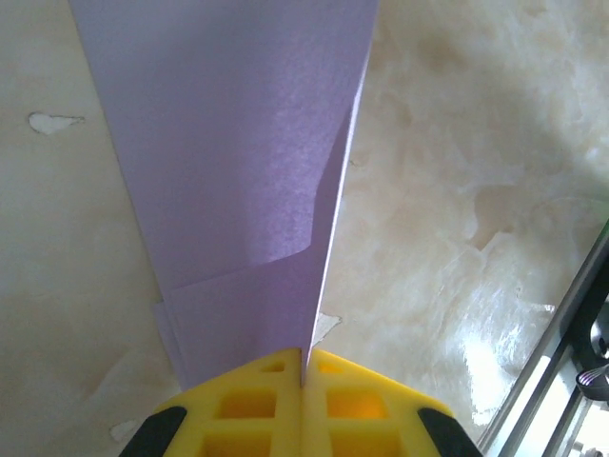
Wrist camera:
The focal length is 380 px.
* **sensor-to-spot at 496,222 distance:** 183 millimetres.
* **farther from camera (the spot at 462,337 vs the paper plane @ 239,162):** The spot at 462,337.
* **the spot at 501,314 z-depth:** 182 millimetres.
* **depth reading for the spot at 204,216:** 112 millimetres.
